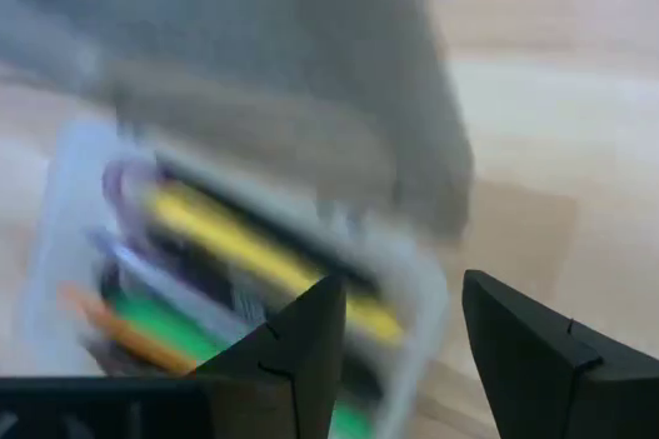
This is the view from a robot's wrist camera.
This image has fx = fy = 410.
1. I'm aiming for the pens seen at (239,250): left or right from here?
left
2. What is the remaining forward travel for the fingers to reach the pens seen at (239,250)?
7.9 cm
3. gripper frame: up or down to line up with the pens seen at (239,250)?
down
